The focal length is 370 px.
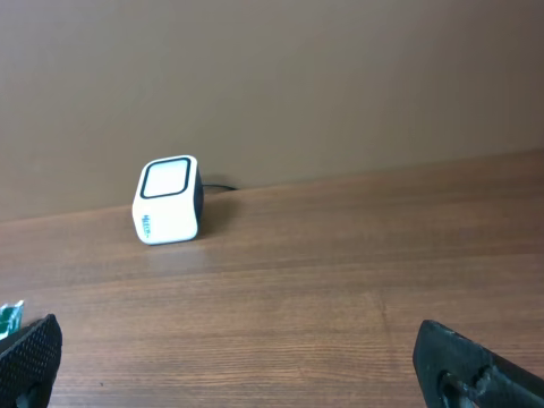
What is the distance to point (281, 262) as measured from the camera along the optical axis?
1.410 ft

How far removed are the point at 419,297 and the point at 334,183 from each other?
27.4cm

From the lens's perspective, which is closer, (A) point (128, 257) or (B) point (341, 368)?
(B) point (341, 368)

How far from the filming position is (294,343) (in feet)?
1.059

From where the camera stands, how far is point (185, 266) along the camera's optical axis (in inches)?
17.74

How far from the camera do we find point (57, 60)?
540 mm

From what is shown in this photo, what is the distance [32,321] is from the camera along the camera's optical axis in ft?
1.299

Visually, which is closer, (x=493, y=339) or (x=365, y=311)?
(x=493, y=339)

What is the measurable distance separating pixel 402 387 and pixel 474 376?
22.9cm

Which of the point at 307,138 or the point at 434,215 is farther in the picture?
the point at 307,138

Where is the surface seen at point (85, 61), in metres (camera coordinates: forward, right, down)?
(0.540, -0.288, -0.220)

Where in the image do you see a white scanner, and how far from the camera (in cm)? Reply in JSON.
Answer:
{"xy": [167, 201], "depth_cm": 48.9}

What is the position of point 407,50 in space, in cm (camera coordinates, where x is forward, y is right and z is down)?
(52.6, 18.7, -21.3)

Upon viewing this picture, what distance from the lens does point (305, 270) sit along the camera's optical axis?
0.411m

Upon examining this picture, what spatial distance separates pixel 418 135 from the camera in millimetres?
582

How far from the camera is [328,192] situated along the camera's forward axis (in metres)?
0.574

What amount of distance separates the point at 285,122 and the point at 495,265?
338 millimetres

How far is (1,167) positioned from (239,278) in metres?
0.526
